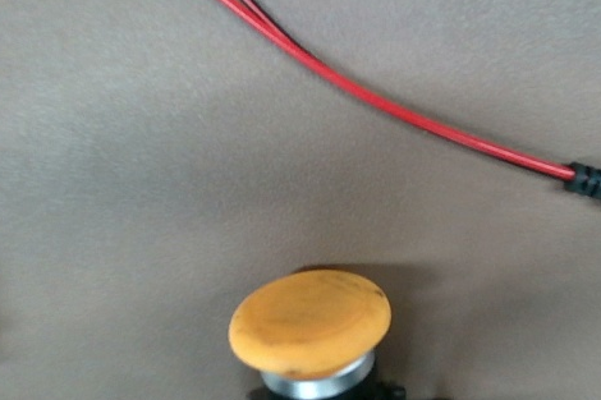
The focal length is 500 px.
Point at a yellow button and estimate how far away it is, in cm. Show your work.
Pixel: (310, 322)
Edges: (241, 358), (379, 289)
Size in the image = √((379 − 241)² + (358 − 289)²) = 154 px
True size ≈ 3.6 cm
Distance = focal length × true size / size in the image = 500 × 3.6 / 154 = 11.7 cm
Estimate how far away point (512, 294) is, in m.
0.134
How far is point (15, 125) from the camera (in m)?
0.127
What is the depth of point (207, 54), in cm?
11.7
